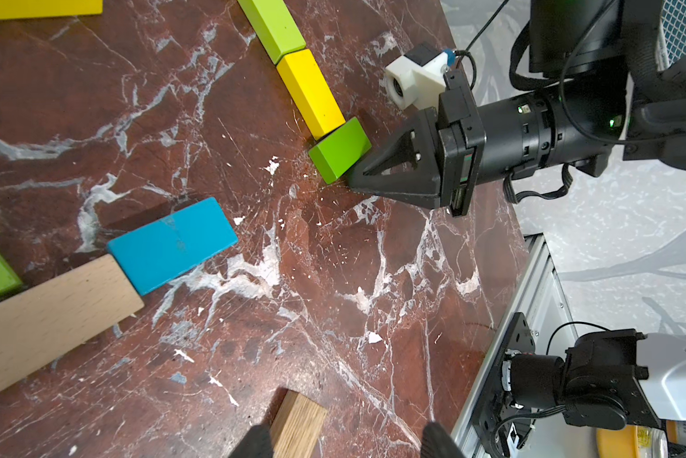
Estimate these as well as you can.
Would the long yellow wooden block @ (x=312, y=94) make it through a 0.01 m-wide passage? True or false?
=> false
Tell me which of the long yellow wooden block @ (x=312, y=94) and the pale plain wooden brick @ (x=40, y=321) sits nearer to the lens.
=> the pale plain wooden brick
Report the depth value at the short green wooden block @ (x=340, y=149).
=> 0.259 m
